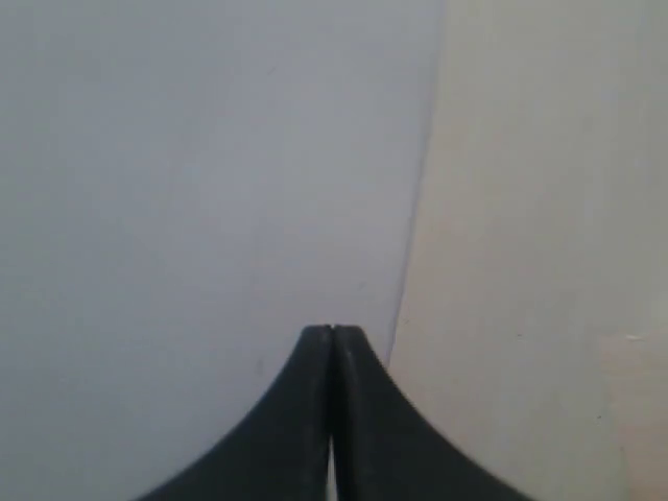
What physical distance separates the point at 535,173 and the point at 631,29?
0.111 metres

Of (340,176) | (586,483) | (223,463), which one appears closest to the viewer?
(223,463)

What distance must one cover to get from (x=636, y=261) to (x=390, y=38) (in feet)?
0.880

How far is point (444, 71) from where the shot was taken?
0.490m

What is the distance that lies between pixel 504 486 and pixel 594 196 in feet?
1.046

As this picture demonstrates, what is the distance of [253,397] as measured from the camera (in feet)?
1.254

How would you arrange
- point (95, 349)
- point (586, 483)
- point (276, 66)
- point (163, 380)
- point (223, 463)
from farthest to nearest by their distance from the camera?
point (276, 66)
point (163, 380)
point (95, 349)
point (586, 483)
point (223, 463)

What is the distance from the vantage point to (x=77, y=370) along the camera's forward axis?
0.315 metres

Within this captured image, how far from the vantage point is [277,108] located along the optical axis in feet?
1.271

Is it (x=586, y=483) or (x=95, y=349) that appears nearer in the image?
(x=586, y=483)

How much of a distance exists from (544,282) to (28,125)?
336 millimetres

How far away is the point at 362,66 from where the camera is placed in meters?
0.434

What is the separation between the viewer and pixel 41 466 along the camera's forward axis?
1.005ft

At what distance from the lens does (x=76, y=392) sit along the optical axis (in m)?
0.315

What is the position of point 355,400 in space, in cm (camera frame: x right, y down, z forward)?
(0.4, 2.8, 8.4)

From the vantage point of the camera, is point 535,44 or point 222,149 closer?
point 222,149

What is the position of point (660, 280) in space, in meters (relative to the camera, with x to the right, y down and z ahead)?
(0.185, 0.030, 0.294)

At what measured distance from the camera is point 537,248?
36.3 cm

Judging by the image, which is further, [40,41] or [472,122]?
[472,122]

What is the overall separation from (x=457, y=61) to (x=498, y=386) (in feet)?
0.969

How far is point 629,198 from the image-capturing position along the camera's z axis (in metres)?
0.320

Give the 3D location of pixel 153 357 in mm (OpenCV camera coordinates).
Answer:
(-117, 86, 340)

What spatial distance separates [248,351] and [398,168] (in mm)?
202
